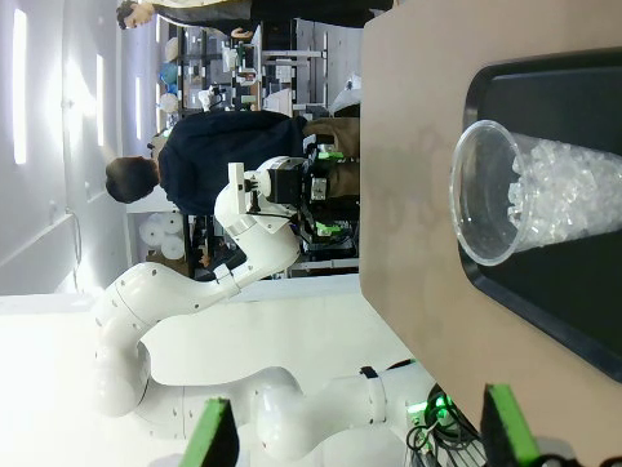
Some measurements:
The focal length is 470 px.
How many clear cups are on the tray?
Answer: One
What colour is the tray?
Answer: The tray is black.
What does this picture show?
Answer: A sideways view of a workspace with a clear cup of small translucent pieces on a tray, a white robot arm and people in the background.
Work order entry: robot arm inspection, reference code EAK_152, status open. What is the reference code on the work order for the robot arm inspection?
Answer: EAK_152
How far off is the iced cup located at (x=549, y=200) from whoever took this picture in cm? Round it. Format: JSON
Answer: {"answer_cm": 26}
